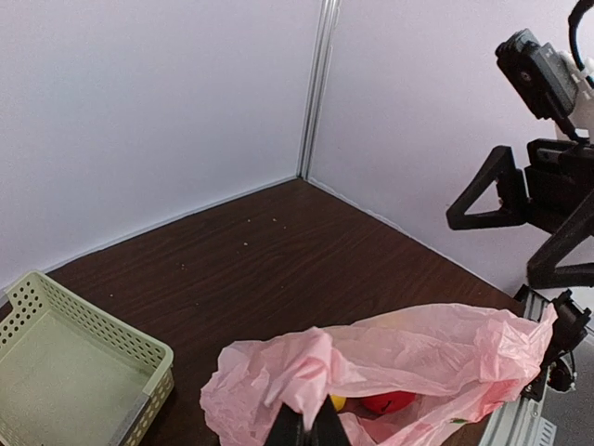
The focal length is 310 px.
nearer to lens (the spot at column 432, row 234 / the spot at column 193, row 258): the spot at column 193, row 258
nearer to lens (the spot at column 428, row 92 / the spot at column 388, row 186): the spot at column 428, row 92
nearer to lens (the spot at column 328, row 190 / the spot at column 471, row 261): the spot at column 471, row 261
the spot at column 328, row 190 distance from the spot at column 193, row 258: 47 centimetres
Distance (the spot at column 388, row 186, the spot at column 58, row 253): 78 centimetres
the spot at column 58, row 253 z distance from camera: 48 centimetres
